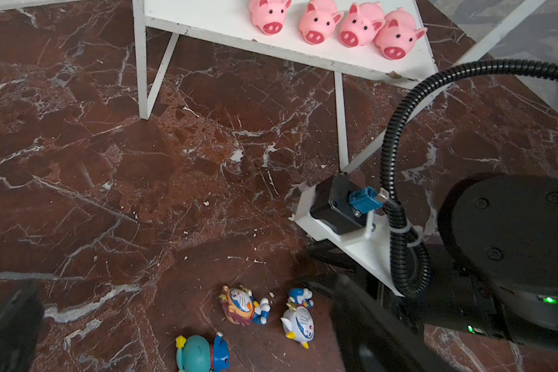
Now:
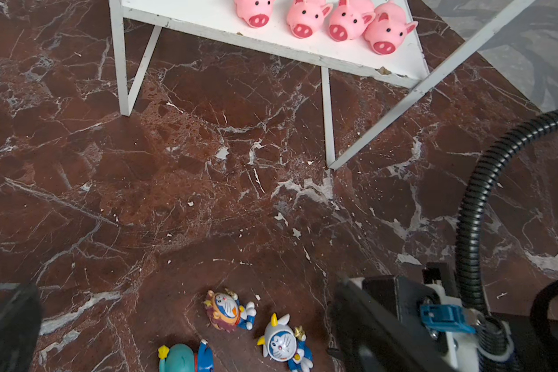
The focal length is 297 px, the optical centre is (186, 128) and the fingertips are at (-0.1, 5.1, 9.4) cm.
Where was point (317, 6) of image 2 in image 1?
[328, 14]
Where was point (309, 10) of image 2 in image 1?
[320, 18]
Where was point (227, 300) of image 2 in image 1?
[242, 295]
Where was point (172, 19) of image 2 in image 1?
[191, 27]
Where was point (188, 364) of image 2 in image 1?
[204, 354]
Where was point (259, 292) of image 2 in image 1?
[273, 290]
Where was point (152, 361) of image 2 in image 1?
[169, 351]
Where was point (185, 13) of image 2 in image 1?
[203, 22]
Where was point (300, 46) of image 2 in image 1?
[312, 51]
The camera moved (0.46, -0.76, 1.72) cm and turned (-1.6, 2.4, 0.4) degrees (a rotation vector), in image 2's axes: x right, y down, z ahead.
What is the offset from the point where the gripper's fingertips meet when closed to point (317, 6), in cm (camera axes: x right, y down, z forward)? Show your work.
In image 1: (328, 14)
Lens distortion: small
Corrected for the turn = (328, 14) rotated by (1.6, -2.4, -0.4) degrees = (314, 6)
Shift in x = 314 - 317 = -3 px, too small to triangulate
Estimated depth: about 25.4 cm
Right of the camera: about 11.2 cm
Down from the camera: about -9.8 cm
Offset = (right, down, depth) - fingertips = (11.2, -9.8, 25.4) - (-0.1, 5.1, 9.4) = (11.3, -14.9, 16.0) cm
Between the fingers? no
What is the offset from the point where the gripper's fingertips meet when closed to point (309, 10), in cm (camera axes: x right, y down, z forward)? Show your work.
In image 1: (320, 18)
Lens distortion: small
Corrected for the turn = (320, 18) rotated by (1.6, -2.4, -0.4) degrees = (306, 10)
Shift in x = 306 - 309 = -3 px, too small to triangulate
Estimated depth: about 25.4 cm
Right of the camera: about 10.5 cm
Down from the camera: about -9.5 cm
Offset = (right, down, depth) - fingertips = (10.5, -9.5, 25.4) - (-0.1, 5.1, 9.4) = (10.6, -14.6, 16.0) cm
Between the fingers? no
